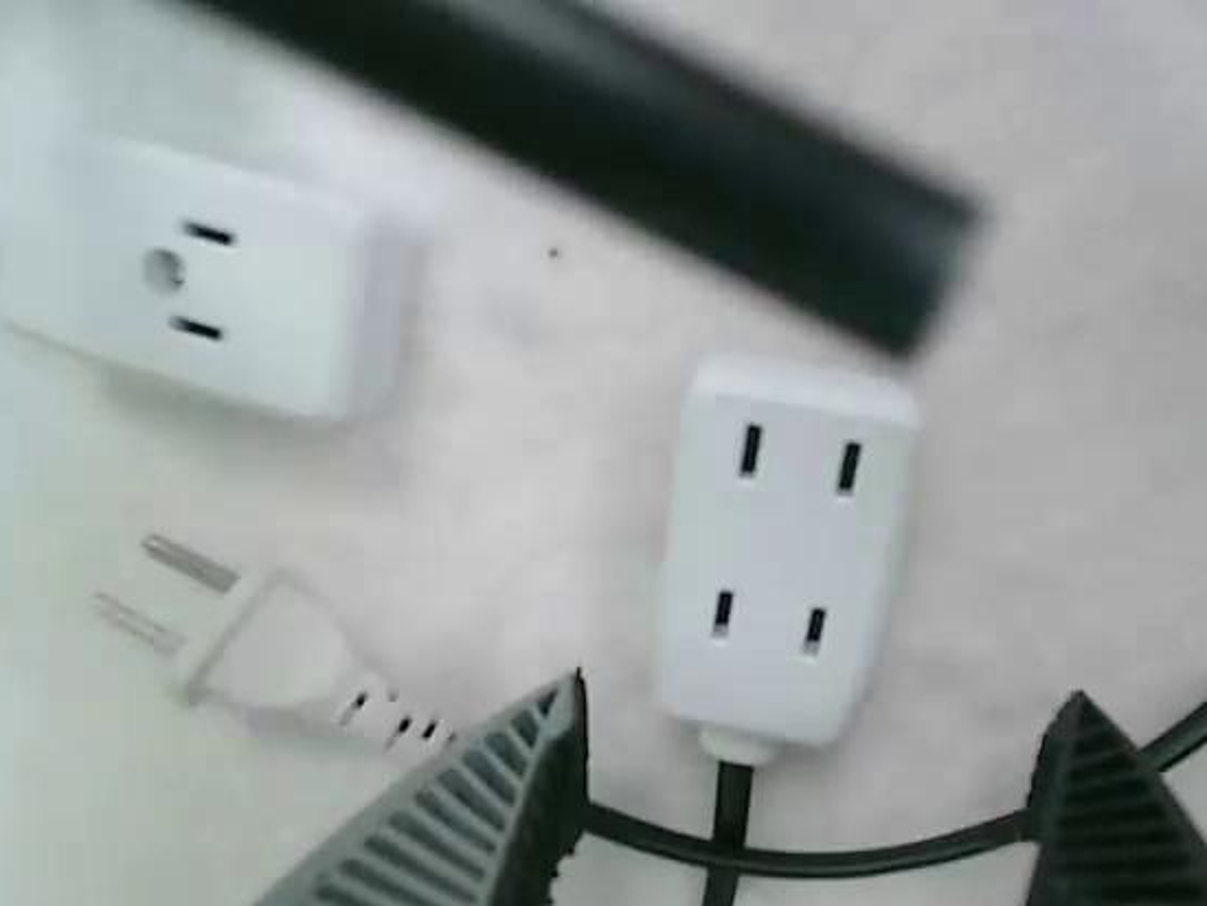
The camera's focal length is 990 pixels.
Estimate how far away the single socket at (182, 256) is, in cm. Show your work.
Physical span ≈ 2.9 cm
Opposite edges: (150, 374), (209, 160)
Apparent span = √((209 - 150)² + (374 - 160)²) = 222 px
Depth = focal length × physical span / apparent span = 990 × 2.9 / 222 = 12.9 cm
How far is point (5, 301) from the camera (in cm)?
13.2
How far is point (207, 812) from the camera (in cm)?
17.0
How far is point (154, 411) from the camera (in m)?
0.155
